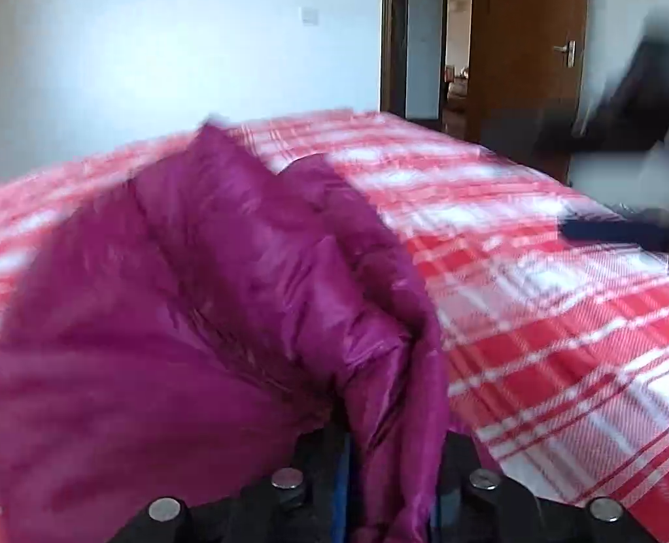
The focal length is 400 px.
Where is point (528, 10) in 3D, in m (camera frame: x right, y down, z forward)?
(1.052, -1.532, 1.743)

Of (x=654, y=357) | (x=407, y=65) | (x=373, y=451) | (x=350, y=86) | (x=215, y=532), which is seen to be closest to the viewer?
(x=215, y=532)

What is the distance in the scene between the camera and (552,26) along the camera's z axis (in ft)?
5.313

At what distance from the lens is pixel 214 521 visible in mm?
65

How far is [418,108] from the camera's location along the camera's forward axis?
3.788 metres

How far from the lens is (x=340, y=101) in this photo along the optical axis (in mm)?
2107

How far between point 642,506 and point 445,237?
0.346 metres

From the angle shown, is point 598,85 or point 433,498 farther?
point 598,85

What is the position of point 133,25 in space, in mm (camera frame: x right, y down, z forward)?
(-1045, -1241, 1551)

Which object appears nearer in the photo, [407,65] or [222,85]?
[222,85]

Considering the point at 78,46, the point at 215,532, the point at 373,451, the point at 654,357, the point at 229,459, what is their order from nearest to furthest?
the point at 215,532 → the point at 373,451 → the point at 229,459 → the point at 654,357 → the point at 78,46

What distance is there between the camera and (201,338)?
0.508ft

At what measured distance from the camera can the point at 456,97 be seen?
385.7 cm

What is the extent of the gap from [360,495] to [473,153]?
807 mm

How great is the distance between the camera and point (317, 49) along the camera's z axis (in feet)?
6.318

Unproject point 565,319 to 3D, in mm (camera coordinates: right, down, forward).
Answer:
(187, 38, 286)

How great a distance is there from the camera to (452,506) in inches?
2.68

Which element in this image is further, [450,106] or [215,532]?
[450,106]

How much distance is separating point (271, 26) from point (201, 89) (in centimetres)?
48.2

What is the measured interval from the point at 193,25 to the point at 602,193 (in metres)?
2.256

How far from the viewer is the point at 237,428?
5.11 inches

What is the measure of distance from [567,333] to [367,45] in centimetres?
215.8

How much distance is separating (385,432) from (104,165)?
1.092 m
